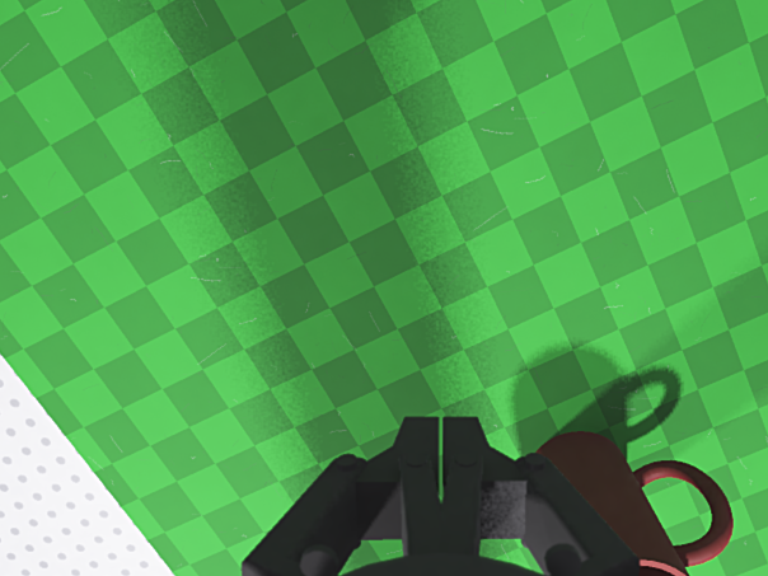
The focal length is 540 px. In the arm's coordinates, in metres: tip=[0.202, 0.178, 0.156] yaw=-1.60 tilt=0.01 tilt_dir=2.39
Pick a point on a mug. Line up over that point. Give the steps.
Mug: pixel (632, 509)
Going straight down, the gripper lands at: (442, 269)
Gap right in the image ≈ 0.097 m
Gap up in the image ≈ -0.107 m
Image right, in the arm's axes = (cos(yaw), sin(yaw)) = (cos(-1.60), sin(-1.60)) = (-0.029, -1.000)
Image up, in the arm's axes = (-sin(yaw), cos(yaw)) = (1.000, -0.029)
Move = gap right · image right + gap up · image up = 0.097 · (-0.029, -1.000) + (-0.107) · (1.000, -0.029) = (-0.110, -0.094) m
Goal = tip + move = (0.202, 0.178) + (-0.110, -0.094) = (0.092, 0.084) m
Distance to move = √((-0.110)² + (-0.094)²) = 0.145 m
Lined up already (within 0.02 m)? 0.145 ≥ 0.02, so no
